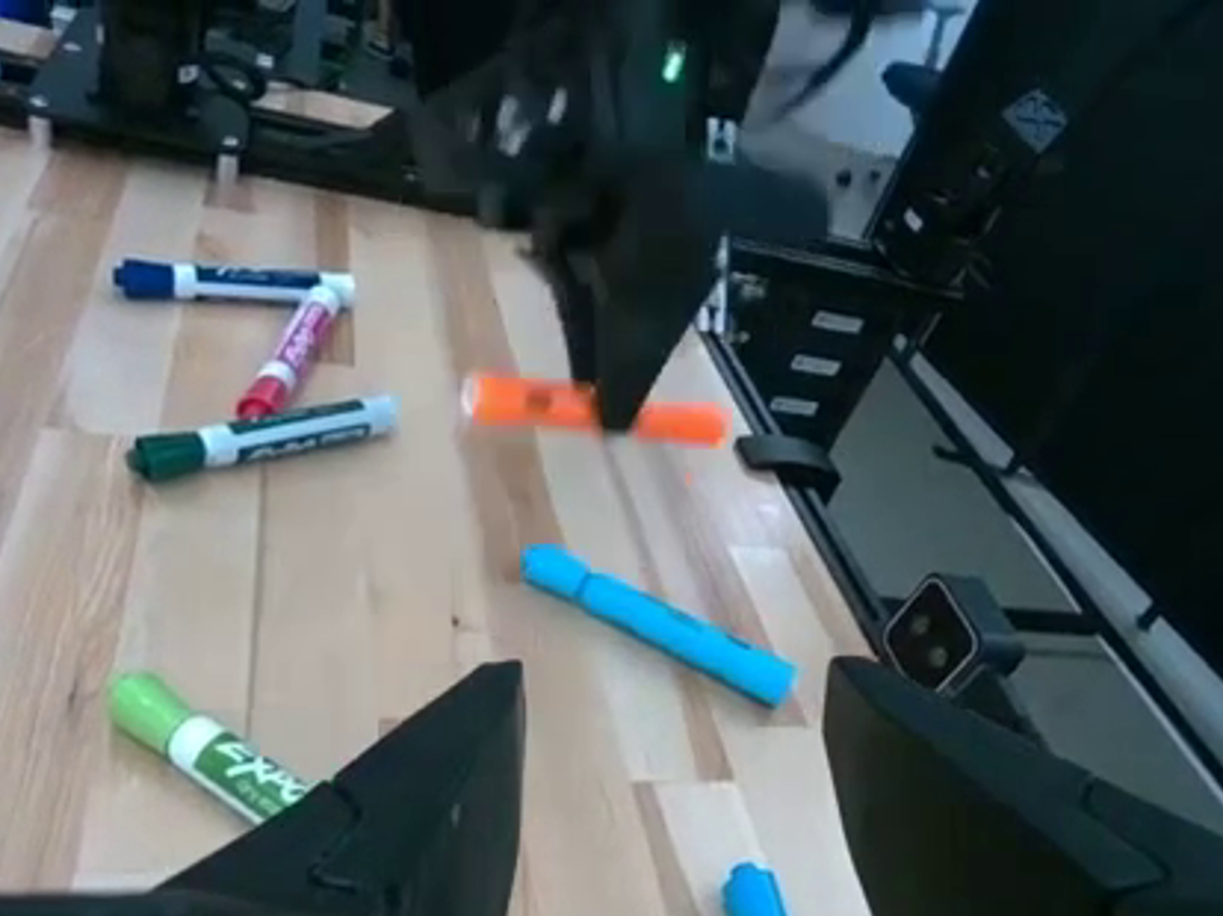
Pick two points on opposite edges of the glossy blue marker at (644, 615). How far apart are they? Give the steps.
Real size: about 12.1 cm
Edges: (525, 555), (786, 688)
Size in the image = sqrt((786 - 525)^2 + (688 - 555)^2) = 293 px
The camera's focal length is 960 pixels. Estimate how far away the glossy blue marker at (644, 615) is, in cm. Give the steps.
Distance from the camera = focal length * real size / size in the image = 960 * 12.1 / 293 = 39.6 cm
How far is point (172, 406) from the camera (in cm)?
43.0
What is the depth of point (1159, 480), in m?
2.08
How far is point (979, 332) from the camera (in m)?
2.57
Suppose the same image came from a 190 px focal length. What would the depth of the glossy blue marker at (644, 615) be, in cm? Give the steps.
Distance from the camera = focal length * real size / size in the image = 190 * 12.1 / 293 = 7.8 cm
